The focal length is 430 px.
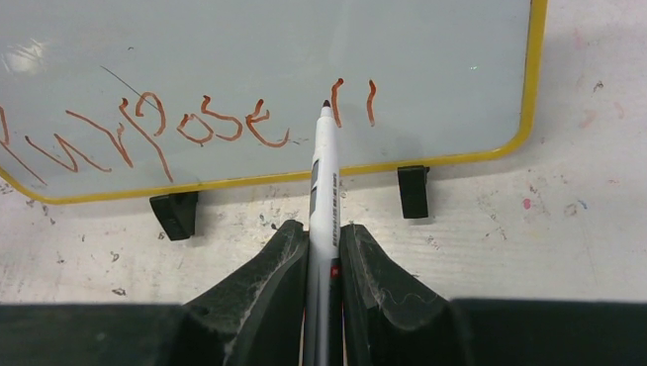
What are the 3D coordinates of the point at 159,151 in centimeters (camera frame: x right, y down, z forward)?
(-8.8, -1.7, 23.2)

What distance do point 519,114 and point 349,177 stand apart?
10.2 centimetres

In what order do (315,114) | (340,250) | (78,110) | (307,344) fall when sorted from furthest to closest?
(78,110) → (315,114) → (340,250) → (307,344)

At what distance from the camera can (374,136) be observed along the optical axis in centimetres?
19.7

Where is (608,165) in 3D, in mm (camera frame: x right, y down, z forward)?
(140, -9, 206)

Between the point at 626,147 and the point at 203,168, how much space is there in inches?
8.54

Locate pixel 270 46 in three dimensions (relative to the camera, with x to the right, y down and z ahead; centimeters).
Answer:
(-2.1, -5.5, 17.3)

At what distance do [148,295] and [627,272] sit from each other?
0.856 feet

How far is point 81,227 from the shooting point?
0.991 feet

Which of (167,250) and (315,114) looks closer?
(315,114)

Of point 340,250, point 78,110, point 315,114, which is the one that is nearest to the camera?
point 340,250

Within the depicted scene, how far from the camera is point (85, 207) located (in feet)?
1.004

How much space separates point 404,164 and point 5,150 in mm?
224

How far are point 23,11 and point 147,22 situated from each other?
54mm

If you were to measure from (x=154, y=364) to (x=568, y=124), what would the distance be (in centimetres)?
23.6

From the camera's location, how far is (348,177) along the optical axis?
0.249 metres

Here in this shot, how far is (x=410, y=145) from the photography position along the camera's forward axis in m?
0.199

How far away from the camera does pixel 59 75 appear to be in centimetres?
20.1

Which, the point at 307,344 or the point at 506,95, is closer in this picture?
the point at 307,344

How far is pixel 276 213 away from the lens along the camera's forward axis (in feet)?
0.845

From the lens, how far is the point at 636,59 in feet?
0.705

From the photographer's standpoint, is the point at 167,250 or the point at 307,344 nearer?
the point at 307,344

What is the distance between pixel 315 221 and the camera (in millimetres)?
134
